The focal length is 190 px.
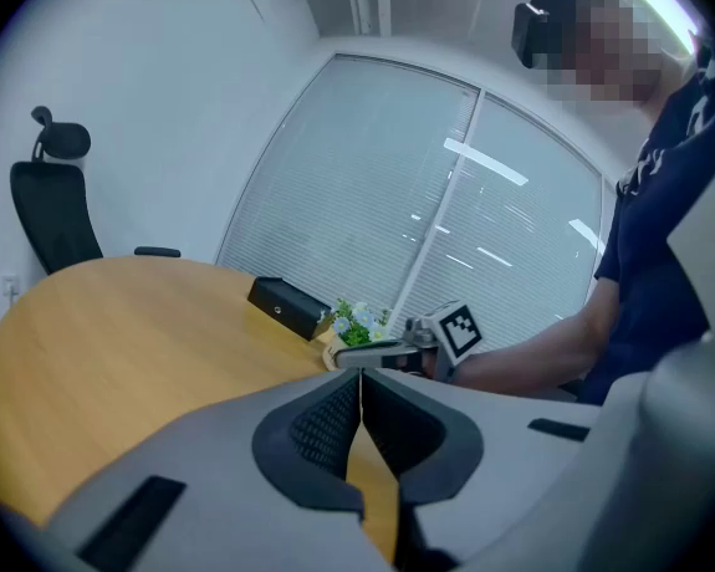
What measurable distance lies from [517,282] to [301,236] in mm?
1175

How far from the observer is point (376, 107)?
84.8 cm

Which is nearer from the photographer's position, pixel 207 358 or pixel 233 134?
pixel 207 358

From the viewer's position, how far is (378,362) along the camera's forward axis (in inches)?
8.51

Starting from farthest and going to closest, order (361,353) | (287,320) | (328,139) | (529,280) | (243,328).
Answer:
1. (328,139)
2. (529,280)
3. (287,320)
4. (243,328)
5. (361,353)

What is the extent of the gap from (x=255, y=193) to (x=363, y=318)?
1077mm

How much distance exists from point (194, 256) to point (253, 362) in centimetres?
107.5

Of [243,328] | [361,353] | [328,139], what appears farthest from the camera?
[328,139]

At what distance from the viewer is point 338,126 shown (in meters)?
0.89

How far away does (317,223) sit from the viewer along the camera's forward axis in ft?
3.08

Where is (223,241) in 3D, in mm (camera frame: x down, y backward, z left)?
(-273, -1024, 850)

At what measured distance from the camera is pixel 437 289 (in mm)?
871

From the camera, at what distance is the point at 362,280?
0.93m

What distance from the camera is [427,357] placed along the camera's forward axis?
0.21m

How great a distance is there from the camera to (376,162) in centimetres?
87.5

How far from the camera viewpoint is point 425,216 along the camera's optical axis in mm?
861

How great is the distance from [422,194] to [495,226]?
0.42 m

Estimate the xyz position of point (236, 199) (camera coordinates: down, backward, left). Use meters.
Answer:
(-0.533, -0.986, 0.753)

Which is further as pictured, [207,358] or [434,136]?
[434,136]

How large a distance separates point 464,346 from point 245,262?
3.757 feet

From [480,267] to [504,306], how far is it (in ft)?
0.81

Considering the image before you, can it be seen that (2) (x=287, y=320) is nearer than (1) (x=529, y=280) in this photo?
Yes

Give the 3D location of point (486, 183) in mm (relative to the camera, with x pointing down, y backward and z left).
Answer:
(-541, -800, -689)
